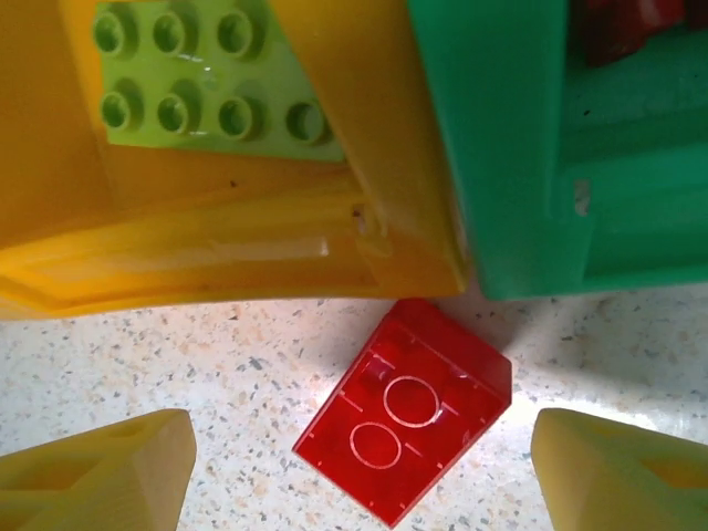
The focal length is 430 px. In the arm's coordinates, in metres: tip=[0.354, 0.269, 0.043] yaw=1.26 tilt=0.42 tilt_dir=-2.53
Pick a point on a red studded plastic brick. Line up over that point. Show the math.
Red studded plastic brick: pixel (426, 386)
Where the gripper would land: (374, 410)
Offset right in the picture ~ 0.012 m
Offset up in the picture ~ 0.008 m
Picture right, in the arm's axes = (cos(yaw), sin(yaw)) = (cos(1.26), sin(1.26)) = (0.306, 0.952)
Picture up, in the arm's axes = (-sin(yaw), cos(yaw)) = (-0.952, 0.306)
Move = offset right * picture right + offset up * picture up = 0.012 * (0.306, 0.952) + 0.008 * (-0.952, 0.306) = (-0.004, 0.014) m
Target = tip + move = (0.354, 0.269) + (-0.004, 0.014) = (0.350, 0.283) m
Length of the move = sqrt((-0.004)**2 + 0.014**2) = 0.015 m
Already lined up (within 0.02 m)? 0.015 < 0.02, so yes
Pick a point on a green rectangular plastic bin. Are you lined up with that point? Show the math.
Green rectangular plastic bin: pixel (579, 160)
Where the gripper would land: (374, 410)
Offset right in the picture ~ 0.035 m
Offset up in the picture ~ 0.055 m
Picture right, in the arm's axes = (cos(yaw), sin(yaw)) = (cos(1.26), sin(1.26)) = (0.306, 0.952)
Picture up, in the arm's axes = (-sin(yaw), cos(yaw)) = (-0.952, 0.306)
Move = offset right * picture right + offset up * picture up = 0.035 * (0.306, 0.952) + 0.055 * (-0.952, 0.306) = (-0.042, 0.050) m
Target = tip + move = (0.354, 0.269) + (-0.042, 0.050) = (0.312, 0.319) m
Length of the move = sqrt((-0.042)**2 + 0.050**2) = 0.065 m
Lined up (within 0.02 m)? 0.065 >= 0.02, so no
